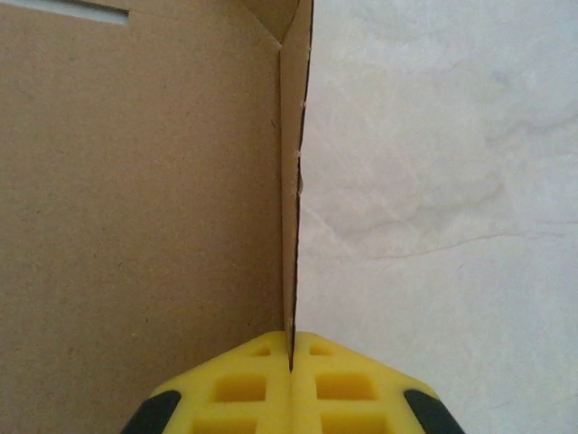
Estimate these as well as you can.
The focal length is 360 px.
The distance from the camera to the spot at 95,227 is ten centimetres.
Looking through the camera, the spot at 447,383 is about fourteen centimetres away.
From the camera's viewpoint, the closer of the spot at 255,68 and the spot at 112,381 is the spot at 112,381.
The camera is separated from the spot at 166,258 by eleven centimetres.
